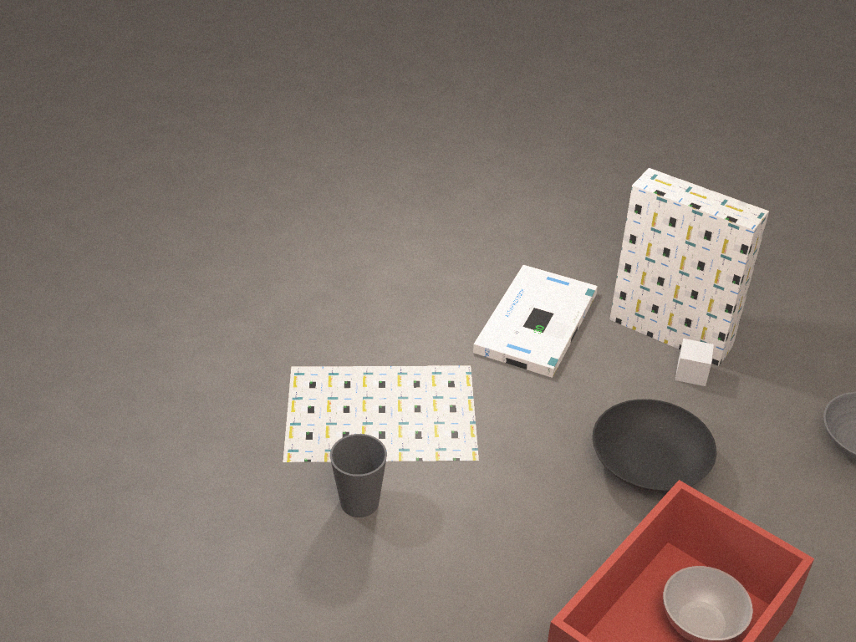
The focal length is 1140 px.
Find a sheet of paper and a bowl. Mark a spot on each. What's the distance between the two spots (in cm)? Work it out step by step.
Sheet of paper: at (382, 410), depth: about 180.4 cm
Bowl: at (654, 445), depth: about 175.6 cm
Offset in the image plane: about 42.5 cm
Depth offset = 180.4 - 175.6 = 4.8 cm
Straight-line distance = sqrt(offset in the image plane^2 + depth offset^2) = sqrt(42.5^2 + 4.8^2) = 42.8 cm
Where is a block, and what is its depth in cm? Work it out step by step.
Pixel: (694, 362)
Opposite edges: (690, 383), (698, 342)
Span in the image = sqrt((698 - 690)^2 + (383 - 342)^2) = 42 px
Physical span: about 6.8 cm
Depth = focal length * physical span / span in the image = 1140 * 6.8 / 42 = 184.6 cm
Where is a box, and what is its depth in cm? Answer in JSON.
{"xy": [536, 320], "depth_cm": 194.4}
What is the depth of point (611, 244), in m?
2.148
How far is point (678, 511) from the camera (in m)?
1.567
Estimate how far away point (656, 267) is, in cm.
185.9
